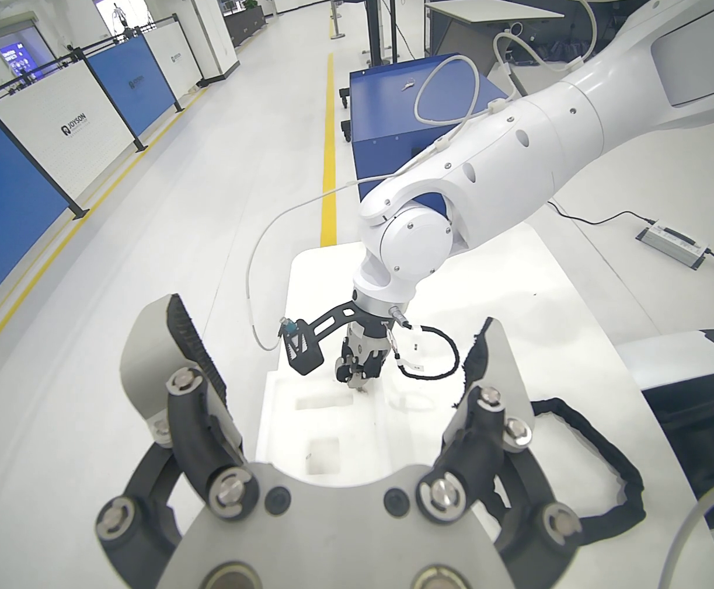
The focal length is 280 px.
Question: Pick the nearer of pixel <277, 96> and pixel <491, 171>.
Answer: pixel <491, 171>

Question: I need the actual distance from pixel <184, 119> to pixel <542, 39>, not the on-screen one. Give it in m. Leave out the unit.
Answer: 4.65

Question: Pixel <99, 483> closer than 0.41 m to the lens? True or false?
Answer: False.

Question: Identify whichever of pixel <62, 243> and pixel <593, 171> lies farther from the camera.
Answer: pixel <62, 243>

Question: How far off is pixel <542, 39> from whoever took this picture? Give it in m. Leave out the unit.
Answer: 3.06

